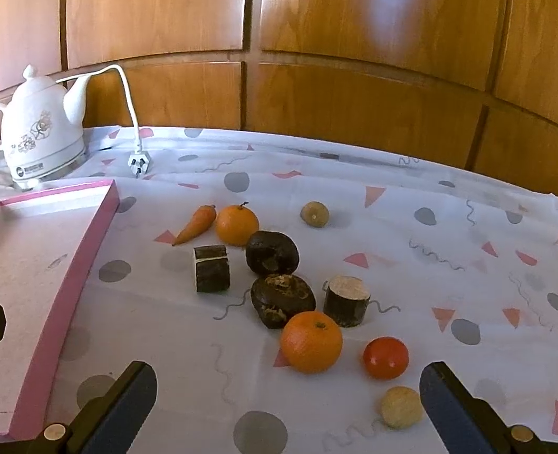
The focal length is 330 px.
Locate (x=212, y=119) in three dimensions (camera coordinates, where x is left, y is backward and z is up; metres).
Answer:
(0.112, -0.520, 0.184)

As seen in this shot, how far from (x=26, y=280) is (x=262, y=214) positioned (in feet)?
0.84

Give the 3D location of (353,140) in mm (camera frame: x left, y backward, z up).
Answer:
(-119, -504, 141)

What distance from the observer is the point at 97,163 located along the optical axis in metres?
0.47

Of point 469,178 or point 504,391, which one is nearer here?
point 504,391

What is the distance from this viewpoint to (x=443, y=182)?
0.46 meters

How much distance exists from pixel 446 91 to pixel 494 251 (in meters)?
0.26

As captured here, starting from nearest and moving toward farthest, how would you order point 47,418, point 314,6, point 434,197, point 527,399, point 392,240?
1. point 47,418
2. point 527,399
3. point 392,240
4. point 434,197
5. point 314,6

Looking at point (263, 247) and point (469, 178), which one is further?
point (469, 178)

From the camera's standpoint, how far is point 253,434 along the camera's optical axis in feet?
0.50

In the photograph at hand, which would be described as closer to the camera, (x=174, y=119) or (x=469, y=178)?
(x=469, y=178)

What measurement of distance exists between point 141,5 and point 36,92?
8.74 inches

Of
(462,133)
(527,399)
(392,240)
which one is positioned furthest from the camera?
(462,133)

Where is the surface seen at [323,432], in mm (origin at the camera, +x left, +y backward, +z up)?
(-25, -158, -116)

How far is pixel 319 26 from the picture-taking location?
41.6 centimetres

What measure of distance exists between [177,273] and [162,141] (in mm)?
321

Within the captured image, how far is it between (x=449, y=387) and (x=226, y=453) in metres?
0.13

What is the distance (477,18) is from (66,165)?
2.242 ft

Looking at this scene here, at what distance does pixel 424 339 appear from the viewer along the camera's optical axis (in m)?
0.22

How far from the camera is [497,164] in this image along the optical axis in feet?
1.54

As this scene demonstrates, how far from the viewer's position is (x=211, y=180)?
0.39 meters

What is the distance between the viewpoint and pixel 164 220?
32.5 cm

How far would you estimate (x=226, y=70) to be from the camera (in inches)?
18.70
